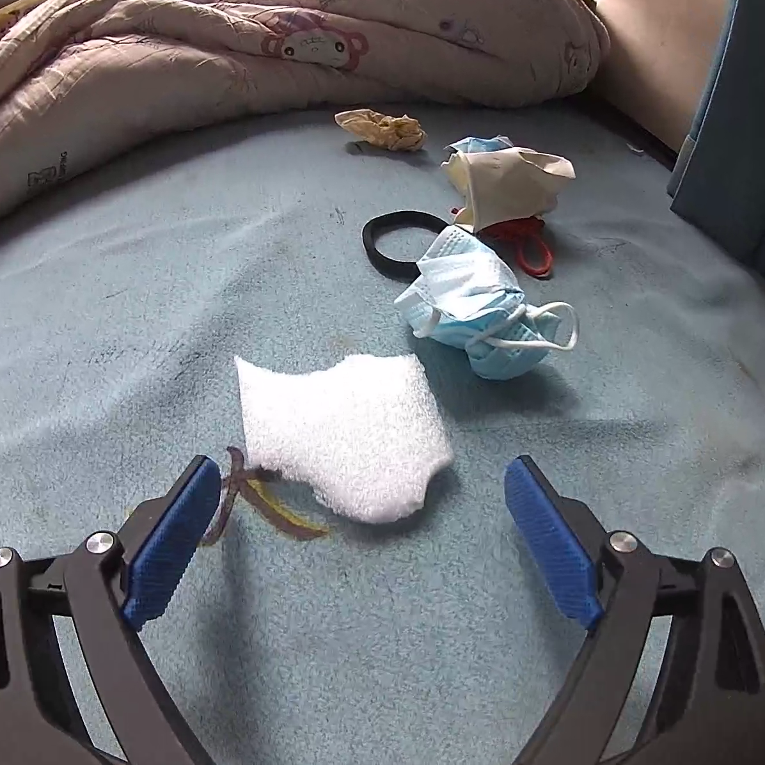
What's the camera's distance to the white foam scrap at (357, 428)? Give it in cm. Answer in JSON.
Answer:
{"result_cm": 13.6}
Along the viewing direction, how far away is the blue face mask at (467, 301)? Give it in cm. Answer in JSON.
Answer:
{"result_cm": 14.3}
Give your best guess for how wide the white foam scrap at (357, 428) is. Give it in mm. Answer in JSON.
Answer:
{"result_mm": 71}
